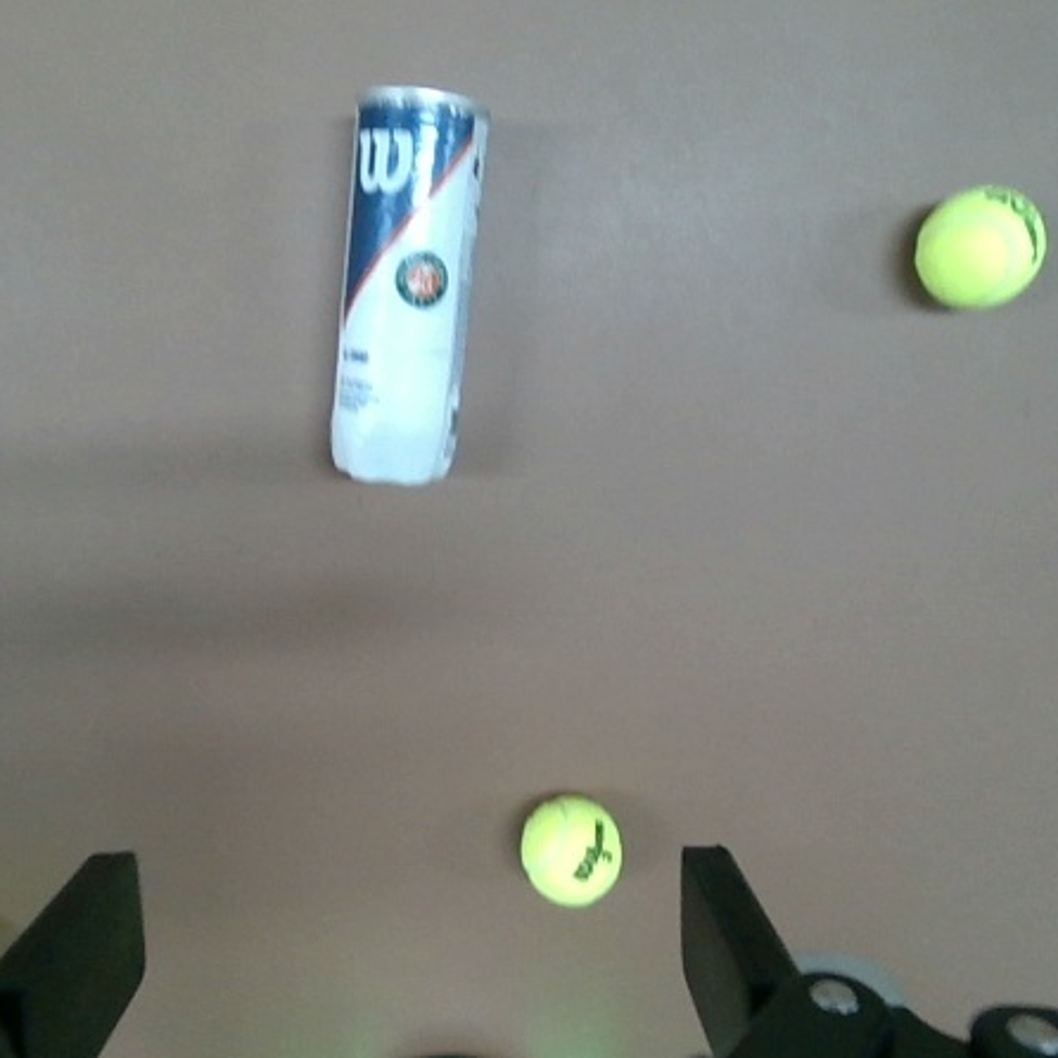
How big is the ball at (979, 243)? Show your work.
Actual span: about 6.6 cm
Edges: (979, 186), (979, 307)
Apparent span = 307 - 186 = 121 px
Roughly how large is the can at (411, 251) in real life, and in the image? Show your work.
Actual span: about 21.2 cm
Edges: (393, 483), (425, 88)
Apparent span = sqrt((425 - 393)^2 + (483 - 88)^2) = 396 px
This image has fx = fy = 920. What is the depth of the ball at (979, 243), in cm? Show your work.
Distance from the camera = focal length * actual span / apparent span = 920 * 6.6 / 121 = 50.2 cm
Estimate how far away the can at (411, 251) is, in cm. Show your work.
Distance from the camera = focal length * actual span / apparent span = 920 * 21.2 / 396 = 49.3 cm
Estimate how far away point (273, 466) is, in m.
0.593
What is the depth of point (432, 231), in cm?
49.7
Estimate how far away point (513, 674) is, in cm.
62.6
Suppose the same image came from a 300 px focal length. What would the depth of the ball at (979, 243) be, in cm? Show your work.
Distance from the camera = focal length * actual span / apparent span = 300 * 6.6 / 121 = 16.4 cm
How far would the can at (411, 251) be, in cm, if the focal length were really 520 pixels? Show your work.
Distance from the camera = focal length * actual span / apparent span = 520 * 21.2 / 396 = 27.8 cm
